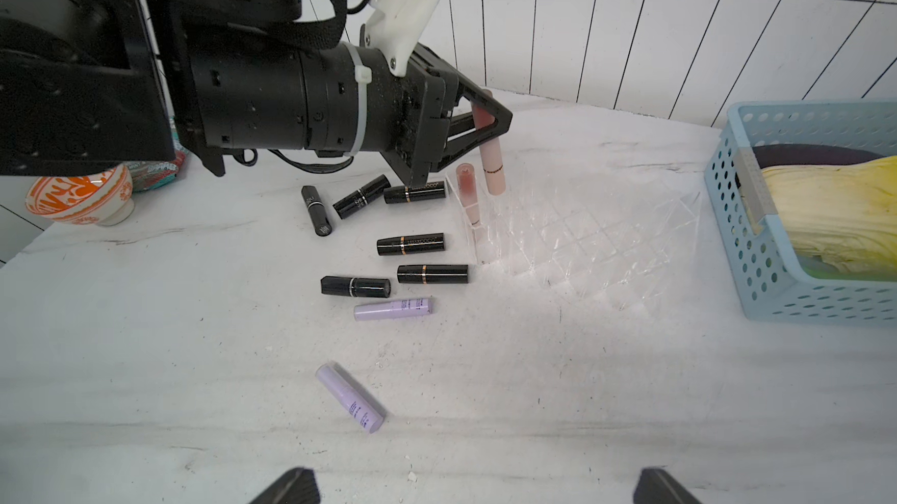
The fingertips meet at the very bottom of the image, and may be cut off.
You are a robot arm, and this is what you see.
1. Is the light-blue basket at pixel (758, 261) less than 70 centimetres from the gripper's fingertips?
yes
2. In the wrist view, how should the gripper be shifted to sit in line with the cabbage at pixel (873, 208) (cm)? No need to be exact.
Move 35 centimetres right and 1 centimetre up.
3. What's the depth to the cabbage at pixel (873, 208) (cm)? No need to be exact.
The camera is 30 centimetres from the cabbage at pixel (873, 208).
